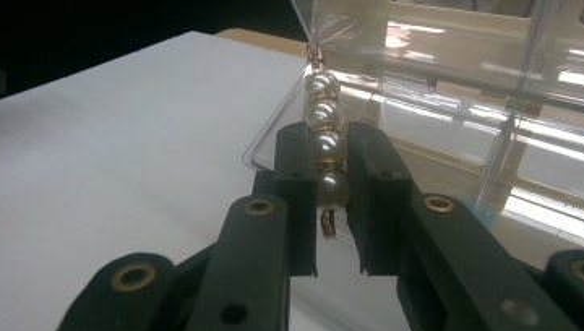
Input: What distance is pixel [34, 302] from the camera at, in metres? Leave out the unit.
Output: 0.250
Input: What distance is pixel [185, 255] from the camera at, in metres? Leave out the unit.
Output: 0.272
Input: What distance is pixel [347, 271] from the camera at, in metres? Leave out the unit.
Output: 0.250
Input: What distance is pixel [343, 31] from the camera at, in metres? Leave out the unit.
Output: 0.204
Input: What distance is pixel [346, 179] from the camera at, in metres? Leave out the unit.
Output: 0.099
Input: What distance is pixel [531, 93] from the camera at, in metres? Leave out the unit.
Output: 0.168
